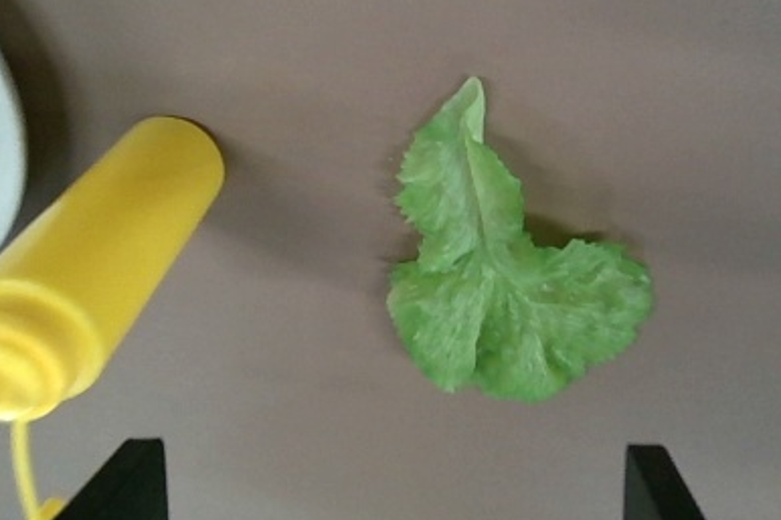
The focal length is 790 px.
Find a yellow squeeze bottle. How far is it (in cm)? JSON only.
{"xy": [37, 324], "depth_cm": 22.7}
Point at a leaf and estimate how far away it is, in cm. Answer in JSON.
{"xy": [510, 316], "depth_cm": 37.2}
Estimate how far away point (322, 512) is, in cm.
46.3
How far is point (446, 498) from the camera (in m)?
0.453
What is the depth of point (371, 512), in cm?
46.1
